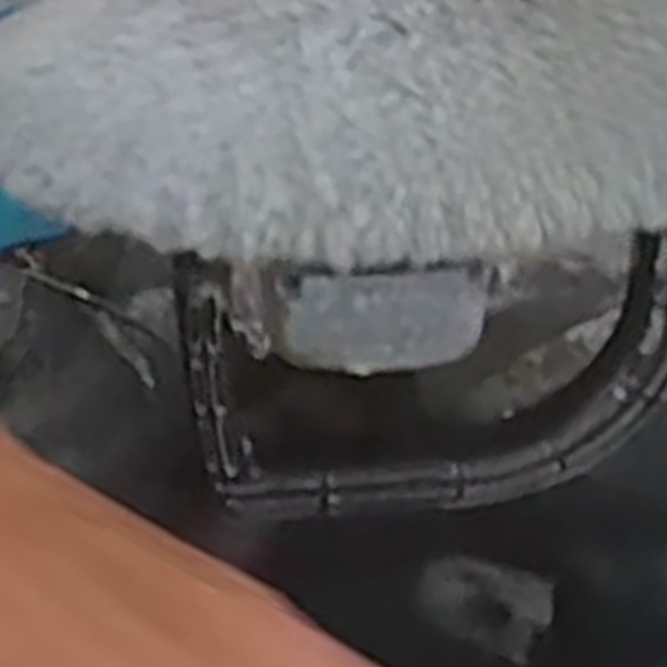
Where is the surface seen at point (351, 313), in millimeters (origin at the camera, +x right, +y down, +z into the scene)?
(5, -6, 440)

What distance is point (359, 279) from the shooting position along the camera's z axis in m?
0.437

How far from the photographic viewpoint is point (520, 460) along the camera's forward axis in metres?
0.557

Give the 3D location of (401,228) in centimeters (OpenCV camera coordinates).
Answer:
(1.5, -2.4, 32.5)

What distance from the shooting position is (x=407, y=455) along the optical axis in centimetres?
55.5

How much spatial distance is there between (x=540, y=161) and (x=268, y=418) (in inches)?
10.38

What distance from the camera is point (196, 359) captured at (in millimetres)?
507

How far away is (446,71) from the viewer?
1.199 ft

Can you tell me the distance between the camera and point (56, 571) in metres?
0.253

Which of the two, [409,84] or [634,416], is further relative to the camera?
[634,416]

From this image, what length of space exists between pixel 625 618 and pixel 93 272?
0.276 m

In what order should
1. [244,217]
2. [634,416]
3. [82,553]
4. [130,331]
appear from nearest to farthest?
[82,553] < [244,217] < [634,416] < [130,331]

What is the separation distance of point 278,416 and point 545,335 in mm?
138

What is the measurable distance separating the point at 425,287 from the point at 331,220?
0.391 feet

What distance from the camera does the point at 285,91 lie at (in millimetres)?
359

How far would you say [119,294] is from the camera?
2.137 ft

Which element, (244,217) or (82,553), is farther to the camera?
(244,217)

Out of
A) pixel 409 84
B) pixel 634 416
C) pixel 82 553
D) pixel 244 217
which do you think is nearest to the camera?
pixel 82 553

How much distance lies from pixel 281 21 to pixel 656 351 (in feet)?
0.720

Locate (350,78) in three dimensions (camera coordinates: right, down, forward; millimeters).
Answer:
(4, -64, 361)

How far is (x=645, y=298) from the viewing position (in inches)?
20.63

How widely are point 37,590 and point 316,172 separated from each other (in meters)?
0.124

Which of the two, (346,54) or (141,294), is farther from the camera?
(141,294)
